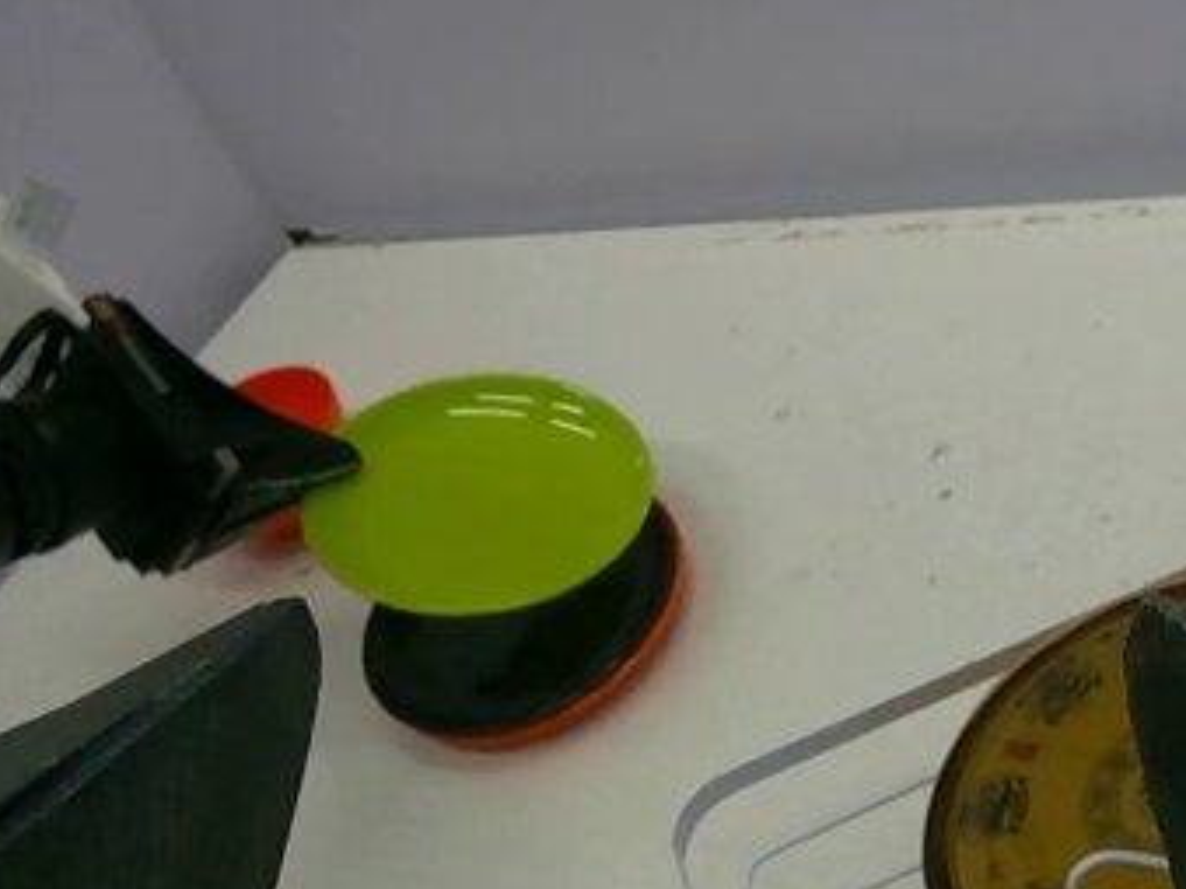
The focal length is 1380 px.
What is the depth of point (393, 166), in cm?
94.3
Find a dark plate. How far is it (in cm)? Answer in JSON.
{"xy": [491, 652], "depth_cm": 59.4}
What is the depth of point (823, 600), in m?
0.581
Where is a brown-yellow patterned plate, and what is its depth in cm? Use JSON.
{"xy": [1065, 785], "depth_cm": 37.8}
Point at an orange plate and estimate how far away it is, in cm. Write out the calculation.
Position in the image: (641, 621)
Edges: (378, 702), (677, 594)
Apparent size = √((677 - 378)² + (702 - 594)²) = 318 px
Real size ≈ 13.8 cm
Distance = focal length × real size / apparent size = 1380 × 13.8 / 318 = 59.9 cm
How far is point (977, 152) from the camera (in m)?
0.750
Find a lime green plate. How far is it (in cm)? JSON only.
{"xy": [477, 488], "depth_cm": 61.3}
